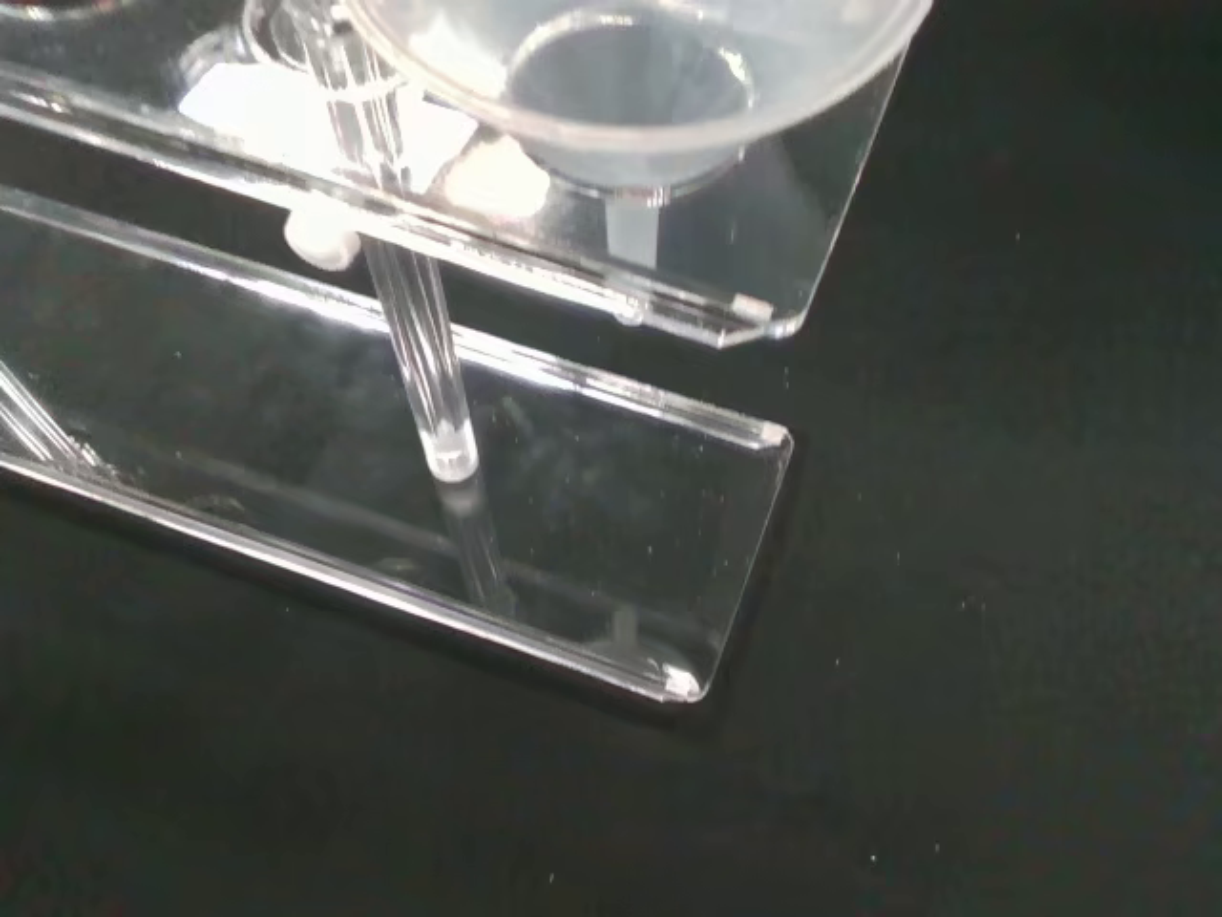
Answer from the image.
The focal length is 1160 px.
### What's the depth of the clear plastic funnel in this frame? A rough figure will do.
It's 21 cm away.

